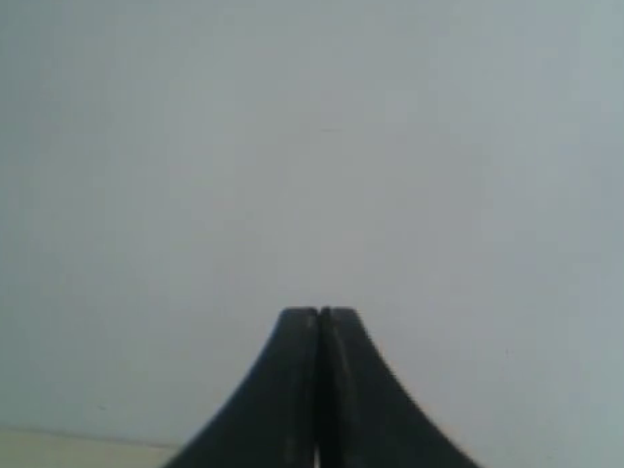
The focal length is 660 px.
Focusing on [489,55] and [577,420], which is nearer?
[489,55]

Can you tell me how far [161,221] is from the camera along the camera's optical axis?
2.074 feet

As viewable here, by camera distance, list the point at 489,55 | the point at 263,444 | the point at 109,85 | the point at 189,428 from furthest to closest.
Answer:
the point at 189,428, the point at 489,55, the point at 109,85, the point at 263,444

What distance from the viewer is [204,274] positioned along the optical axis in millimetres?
659

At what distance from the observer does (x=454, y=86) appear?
634 millimetres

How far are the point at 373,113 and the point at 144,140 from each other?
21.6 centimetres

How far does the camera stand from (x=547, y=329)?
29.66 inches

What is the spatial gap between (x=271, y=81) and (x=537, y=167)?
0.29m

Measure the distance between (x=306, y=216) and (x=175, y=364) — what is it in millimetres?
202

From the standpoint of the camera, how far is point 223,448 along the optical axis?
0.247ft

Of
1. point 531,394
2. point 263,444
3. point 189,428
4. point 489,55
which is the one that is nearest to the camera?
point 263,444

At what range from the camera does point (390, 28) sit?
1.975ft

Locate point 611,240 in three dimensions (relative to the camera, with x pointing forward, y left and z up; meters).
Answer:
(0.723, -0.324, -0.007)

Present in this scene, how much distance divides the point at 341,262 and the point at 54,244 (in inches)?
10.84

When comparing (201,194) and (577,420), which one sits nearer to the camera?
(201,194)

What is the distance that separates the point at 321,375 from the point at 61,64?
1.779 ft

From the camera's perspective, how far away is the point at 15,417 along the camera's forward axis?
0.68 m

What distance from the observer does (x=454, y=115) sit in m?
0.64

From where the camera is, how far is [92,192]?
24.03 inches

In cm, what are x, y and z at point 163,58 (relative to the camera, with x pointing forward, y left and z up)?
(57.8, 13.1, 15.5)

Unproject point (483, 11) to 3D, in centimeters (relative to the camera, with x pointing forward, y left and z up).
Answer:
(61.1, -16.1, 20.9)

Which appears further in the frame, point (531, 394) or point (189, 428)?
point (531, 394)

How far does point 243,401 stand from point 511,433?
2.558 ft
